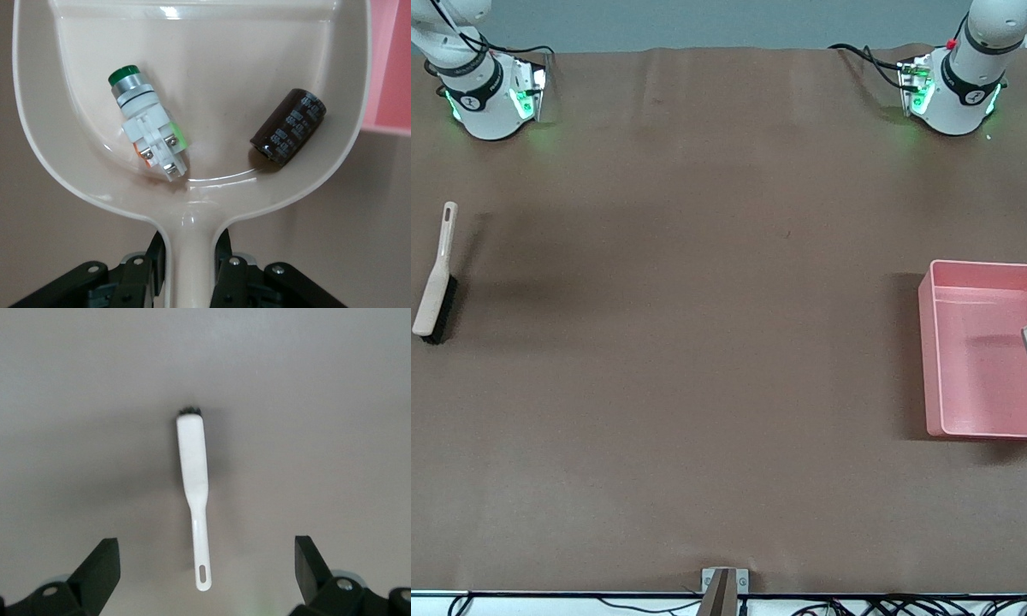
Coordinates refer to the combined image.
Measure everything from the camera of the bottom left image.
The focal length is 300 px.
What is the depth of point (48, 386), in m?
0.457
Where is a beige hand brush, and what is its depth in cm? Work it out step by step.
Location: (194, 477)
Edges: (188, 413), (206, 590)
Apparent size = √((206 − 188)² + (590 − 413)²) = 178 px
Physical size ≈ 28.0 cm
Depth = focal length × physical size / apparent size = 300 × 28.0 / 178 = 47.2 cm
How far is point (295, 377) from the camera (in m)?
0.494
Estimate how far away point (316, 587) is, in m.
0.115
